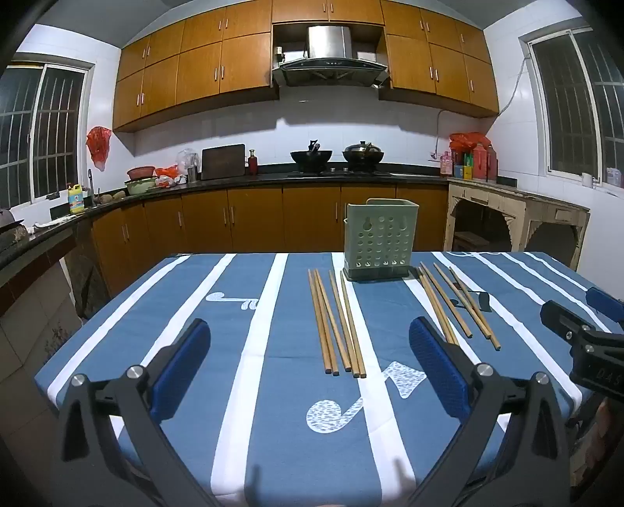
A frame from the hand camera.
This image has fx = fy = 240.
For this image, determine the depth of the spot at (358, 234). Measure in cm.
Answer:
Around 41.4 cm.
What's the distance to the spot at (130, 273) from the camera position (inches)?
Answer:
Approximately 55.6 in.
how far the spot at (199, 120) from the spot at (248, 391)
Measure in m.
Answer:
That's roughly 2.386 m.
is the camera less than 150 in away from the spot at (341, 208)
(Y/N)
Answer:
Y.
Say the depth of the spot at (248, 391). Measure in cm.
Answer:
The camera is 21.3 cm from the spot at (248, 391).
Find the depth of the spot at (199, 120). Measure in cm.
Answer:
That's 185.0 cm.
